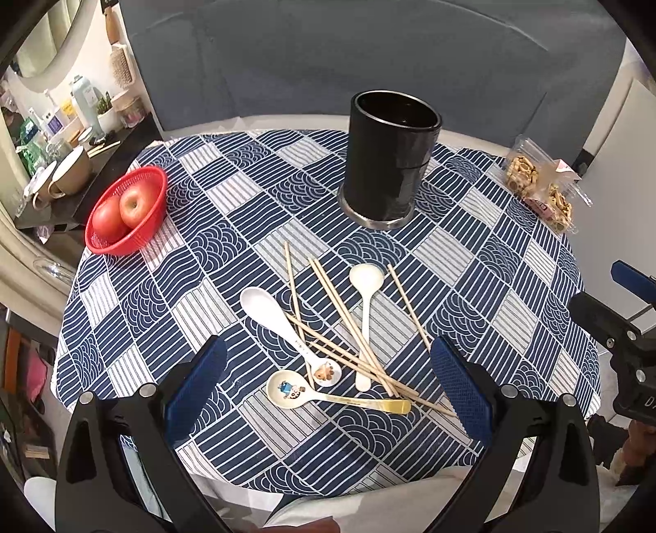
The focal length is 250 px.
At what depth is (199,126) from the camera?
1.658ft

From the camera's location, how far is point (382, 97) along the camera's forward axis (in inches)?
10.23

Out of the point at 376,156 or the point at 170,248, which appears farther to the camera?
the point at 170,248

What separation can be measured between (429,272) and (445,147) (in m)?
0.32

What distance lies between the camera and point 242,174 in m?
0.40

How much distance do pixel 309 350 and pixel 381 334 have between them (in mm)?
84

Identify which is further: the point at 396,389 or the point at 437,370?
the point at 396,389

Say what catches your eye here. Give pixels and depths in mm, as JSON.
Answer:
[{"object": "plain white spoon", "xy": [366, 287], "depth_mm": 292}, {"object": "yellow handle", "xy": [387, 405], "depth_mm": 234}, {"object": "tall black holder", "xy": [391, 160], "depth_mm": 247}]

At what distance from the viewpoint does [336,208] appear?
36.3cm

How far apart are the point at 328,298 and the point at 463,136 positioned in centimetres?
50.9

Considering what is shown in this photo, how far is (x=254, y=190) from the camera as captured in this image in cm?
37.8

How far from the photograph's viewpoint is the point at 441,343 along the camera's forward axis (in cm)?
10.0

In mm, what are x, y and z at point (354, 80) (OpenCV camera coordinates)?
(55, -376, 406)

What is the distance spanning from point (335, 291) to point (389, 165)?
0.512 ft

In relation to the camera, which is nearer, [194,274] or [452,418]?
[452,418]

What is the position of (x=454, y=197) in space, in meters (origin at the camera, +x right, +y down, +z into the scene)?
(0.220, -0.119, 0.384)

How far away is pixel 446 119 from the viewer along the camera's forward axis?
45.3 centimetres

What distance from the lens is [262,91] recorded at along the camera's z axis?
43.5cm
